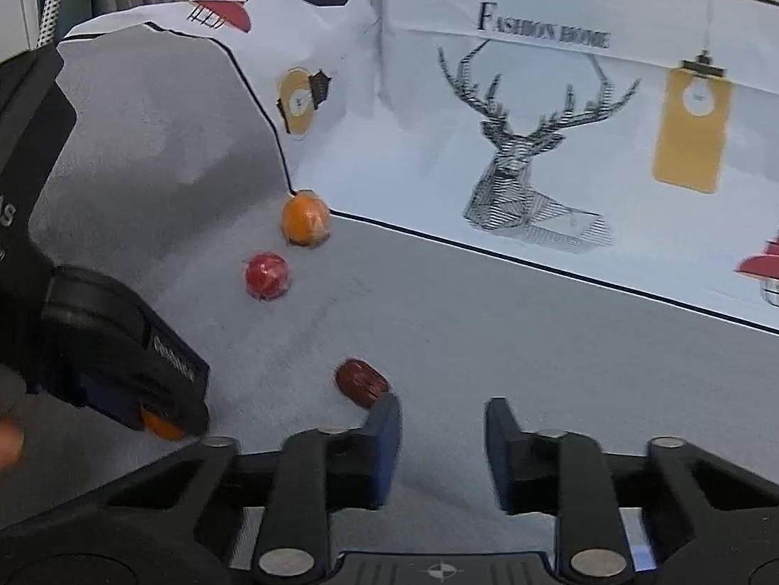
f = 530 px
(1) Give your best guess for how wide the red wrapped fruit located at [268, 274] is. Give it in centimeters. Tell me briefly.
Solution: Around 3.3 cm, I'd say.
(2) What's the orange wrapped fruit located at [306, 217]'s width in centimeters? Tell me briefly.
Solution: 3.9 cm wide.
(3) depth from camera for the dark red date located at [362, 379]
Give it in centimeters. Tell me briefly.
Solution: Its depth is about 29.0 cm.
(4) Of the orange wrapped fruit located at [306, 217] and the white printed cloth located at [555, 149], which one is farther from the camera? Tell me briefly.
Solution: The white printed cloth is further away.
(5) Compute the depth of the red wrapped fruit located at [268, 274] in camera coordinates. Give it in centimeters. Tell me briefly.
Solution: 34.9 cm.
